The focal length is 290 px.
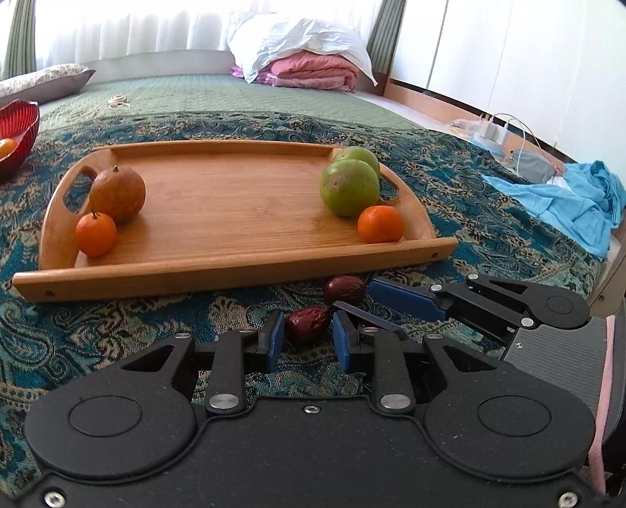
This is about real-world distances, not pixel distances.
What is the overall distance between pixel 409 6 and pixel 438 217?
1.750 metres

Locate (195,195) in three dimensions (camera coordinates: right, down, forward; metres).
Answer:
(-0.118, -0.051, 0.276)

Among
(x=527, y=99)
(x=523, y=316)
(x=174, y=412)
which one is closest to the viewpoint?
(x=174, y=412)

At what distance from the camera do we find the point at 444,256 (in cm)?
27.1

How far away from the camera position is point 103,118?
48.0 centimetres

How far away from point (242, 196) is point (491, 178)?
0.547 m

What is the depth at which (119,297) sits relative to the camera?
0.161 meters

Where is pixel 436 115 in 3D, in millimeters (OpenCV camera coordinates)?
(646, -677, 1312)

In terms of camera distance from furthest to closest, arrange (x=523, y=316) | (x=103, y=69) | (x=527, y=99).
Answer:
(x=103, y=69), (x=527, y=99), (x=523, y=316)

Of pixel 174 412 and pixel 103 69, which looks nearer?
pixel 174 412

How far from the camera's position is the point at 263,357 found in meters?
0.095

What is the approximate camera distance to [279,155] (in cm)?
40.4

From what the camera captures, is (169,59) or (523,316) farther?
(169,59)

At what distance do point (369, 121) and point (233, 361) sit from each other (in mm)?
875

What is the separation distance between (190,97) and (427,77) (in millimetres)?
1207

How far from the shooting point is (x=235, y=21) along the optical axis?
1.207m

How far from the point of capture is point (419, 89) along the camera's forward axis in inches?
55.11

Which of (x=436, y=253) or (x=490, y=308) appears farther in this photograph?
(x=436, y=253)

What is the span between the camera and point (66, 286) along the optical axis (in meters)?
0.138

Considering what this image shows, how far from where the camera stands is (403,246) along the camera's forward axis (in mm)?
239

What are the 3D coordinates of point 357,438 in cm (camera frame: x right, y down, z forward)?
(0.9, 3.9, 4.9)

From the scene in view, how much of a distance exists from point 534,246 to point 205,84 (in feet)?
4.056

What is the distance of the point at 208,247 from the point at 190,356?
14.5cm
